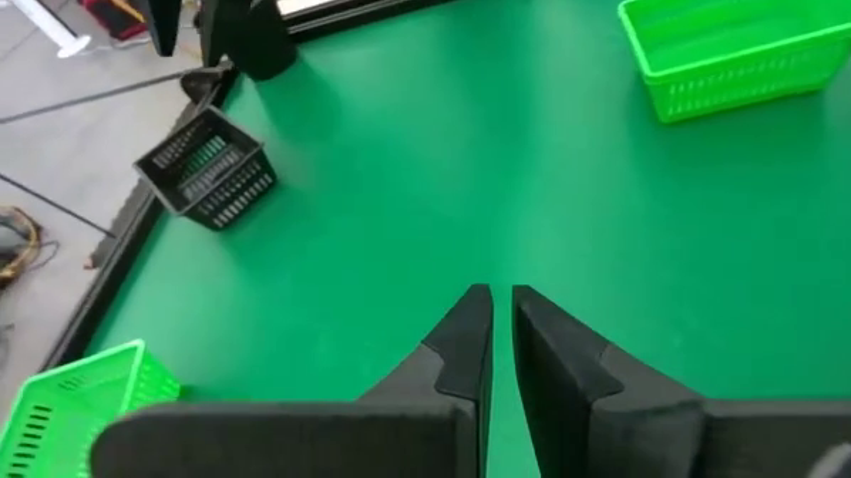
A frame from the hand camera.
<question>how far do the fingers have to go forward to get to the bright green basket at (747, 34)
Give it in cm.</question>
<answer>36.0 centimetres.</answer>
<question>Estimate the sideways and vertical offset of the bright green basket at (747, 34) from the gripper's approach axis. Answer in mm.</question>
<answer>254 millimetres right and 79 millimetres up.</answer>
